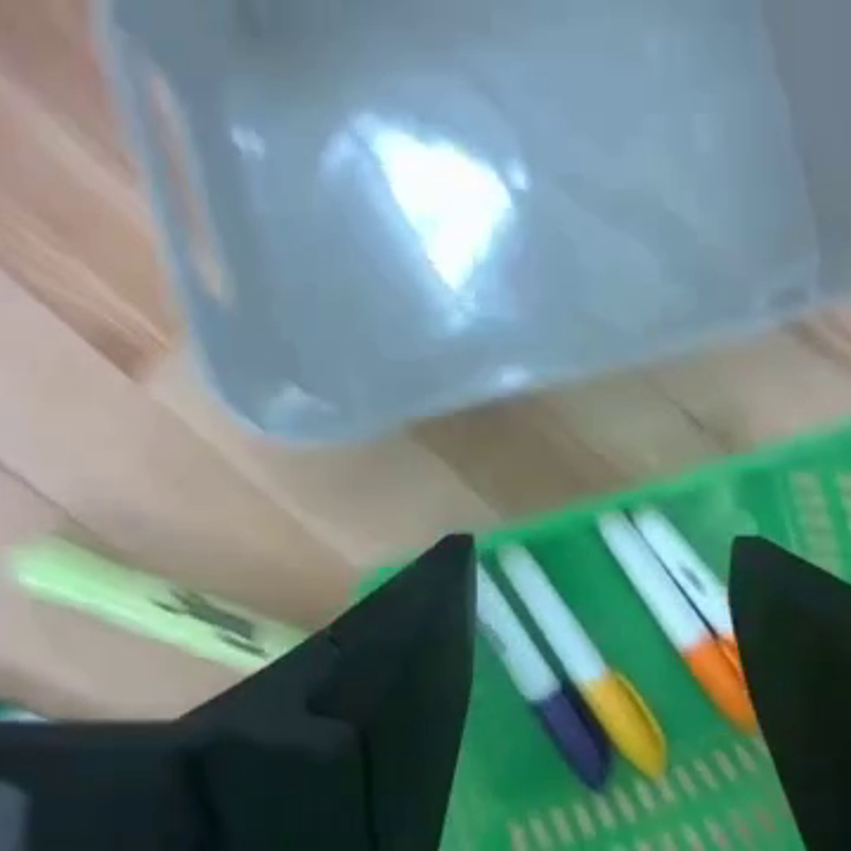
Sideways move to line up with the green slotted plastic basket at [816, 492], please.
Right: 0.077 metres
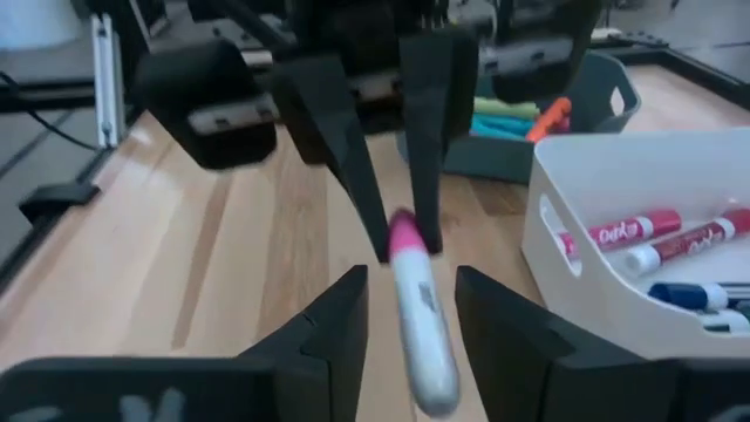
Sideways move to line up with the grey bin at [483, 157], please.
Right: 0.080 metres
